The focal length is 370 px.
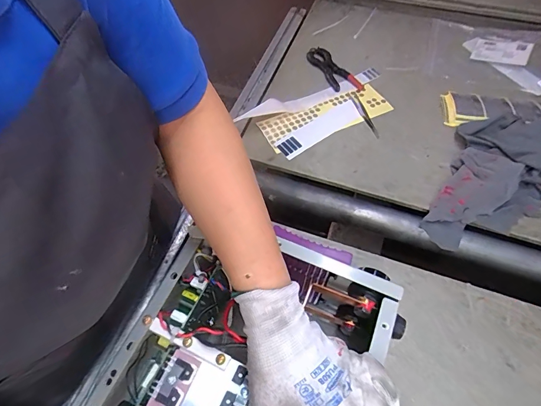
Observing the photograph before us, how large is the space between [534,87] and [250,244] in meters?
0.739

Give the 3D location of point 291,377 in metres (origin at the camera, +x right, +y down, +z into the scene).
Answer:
(0.016, 0.136, 0.288)

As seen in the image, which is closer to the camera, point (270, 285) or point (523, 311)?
point (270, 285)

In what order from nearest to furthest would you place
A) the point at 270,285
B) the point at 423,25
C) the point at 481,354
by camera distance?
the point at 270,285
the point at 481,354
the point at 423,25

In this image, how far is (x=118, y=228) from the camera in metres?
0.258

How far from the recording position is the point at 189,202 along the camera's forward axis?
1.104 feet

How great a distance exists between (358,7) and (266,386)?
0.907 m

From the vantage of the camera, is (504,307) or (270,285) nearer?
(270,285)

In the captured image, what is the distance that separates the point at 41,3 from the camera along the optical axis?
0.194 metres

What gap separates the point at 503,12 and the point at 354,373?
2.971ft

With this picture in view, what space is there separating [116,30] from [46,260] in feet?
0.510

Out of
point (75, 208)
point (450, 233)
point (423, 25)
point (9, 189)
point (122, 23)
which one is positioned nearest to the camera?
point (9, 189)

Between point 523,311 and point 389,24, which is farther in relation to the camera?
point 389,24

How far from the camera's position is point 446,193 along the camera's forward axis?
1.957 feet

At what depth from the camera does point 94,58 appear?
0.226 metres

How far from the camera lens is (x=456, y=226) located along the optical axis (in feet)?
1.941

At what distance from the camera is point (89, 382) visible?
0.441 metres

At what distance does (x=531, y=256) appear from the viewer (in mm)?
579

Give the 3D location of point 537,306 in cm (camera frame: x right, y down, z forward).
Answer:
(36.7, 14.3, 52.1)

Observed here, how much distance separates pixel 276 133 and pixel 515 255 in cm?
43.0

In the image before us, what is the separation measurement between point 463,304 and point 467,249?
0.105 metres

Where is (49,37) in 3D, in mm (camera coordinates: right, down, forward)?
(-121, -90, 199)

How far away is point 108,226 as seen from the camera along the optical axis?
0.247m
